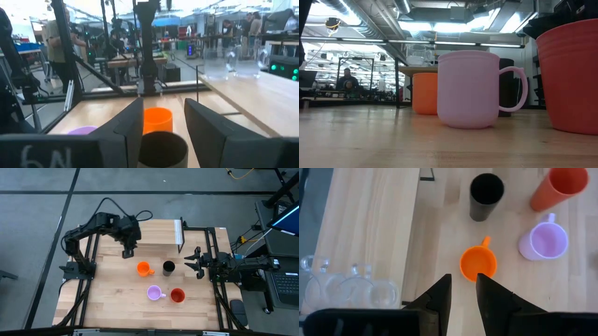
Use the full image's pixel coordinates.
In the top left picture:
[INFO] tool tip to the black cup @ [160, 149] along axis: 94 mm
[INFO] Fingers up or down in cam image for the black cup @ [160, 149]: down
